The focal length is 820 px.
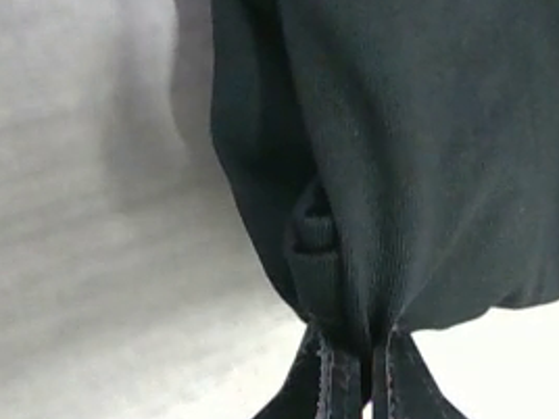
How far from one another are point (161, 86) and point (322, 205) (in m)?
0.035

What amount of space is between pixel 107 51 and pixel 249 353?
0.224 feet

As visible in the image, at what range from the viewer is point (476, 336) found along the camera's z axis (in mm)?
199

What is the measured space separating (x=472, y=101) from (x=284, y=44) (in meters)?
0.035

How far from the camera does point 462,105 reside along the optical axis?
148 mm

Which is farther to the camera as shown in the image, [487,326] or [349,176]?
[487,326]

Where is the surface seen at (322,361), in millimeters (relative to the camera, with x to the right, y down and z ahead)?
(6, 22, 118)

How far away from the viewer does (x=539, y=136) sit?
0.517ft

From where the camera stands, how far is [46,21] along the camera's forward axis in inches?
5.35

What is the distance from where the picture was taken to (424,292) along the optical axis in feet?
0.524

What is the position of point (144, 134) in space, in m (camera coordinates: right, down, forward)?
(-0.023, -0.013, 0.148)

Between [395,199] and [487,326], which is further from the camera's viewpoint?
[487,326]

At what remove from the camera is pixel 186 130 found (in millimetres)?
151

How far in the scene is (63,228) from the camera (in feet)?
0.487

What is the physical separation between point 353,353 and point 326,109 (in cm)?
4.2

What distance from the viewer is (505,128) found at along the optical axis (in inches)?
6.03

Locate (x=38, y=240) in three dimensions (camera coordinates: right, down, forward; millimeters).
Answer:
(-41, 6, 147)

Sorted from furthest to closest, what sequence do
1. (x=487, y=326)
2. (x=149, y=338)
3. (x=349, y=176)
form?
(x=487, y=326)
(x=149, y=338)
(x=349, y=176)

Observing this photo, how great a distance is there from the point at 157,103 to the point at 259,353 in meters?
0.058

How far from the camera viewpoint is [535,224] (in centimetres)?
16.4

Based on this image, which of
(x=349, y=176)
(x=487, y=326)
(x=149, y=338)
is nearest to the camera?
(x=349, y=176)
